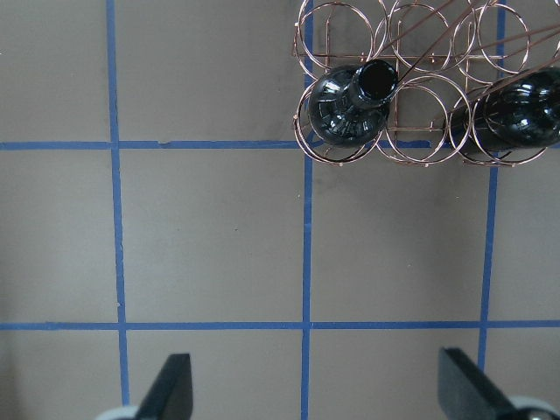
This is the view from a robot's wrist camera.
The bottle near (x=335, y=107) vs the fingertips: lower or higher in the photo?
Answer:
higher
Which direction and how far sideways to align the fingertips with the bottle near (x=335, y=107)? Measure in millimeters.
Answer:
right: 32
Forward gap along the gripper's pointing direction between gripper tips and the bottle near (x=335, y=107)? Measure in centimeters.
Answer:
18.7
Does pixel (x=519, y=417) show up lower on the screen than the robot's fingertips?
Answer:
yes
